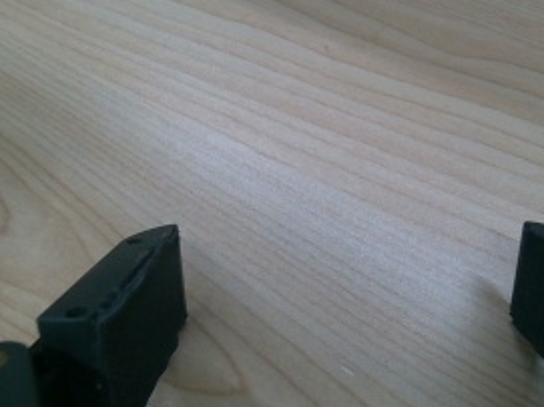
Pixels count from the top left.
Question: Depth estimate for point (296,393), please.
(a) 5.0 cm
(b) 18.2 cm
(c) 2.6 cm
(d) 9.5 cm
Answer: (d) 9.5 cm

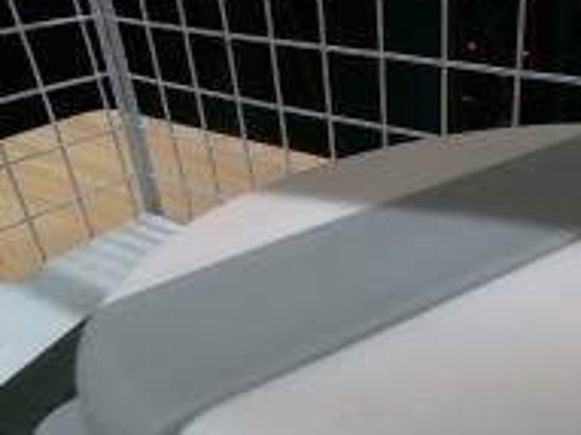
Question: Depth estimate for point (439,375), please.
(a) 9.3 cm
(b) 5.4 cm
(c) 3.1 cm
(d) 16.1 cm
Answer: (b) 5.4 cm

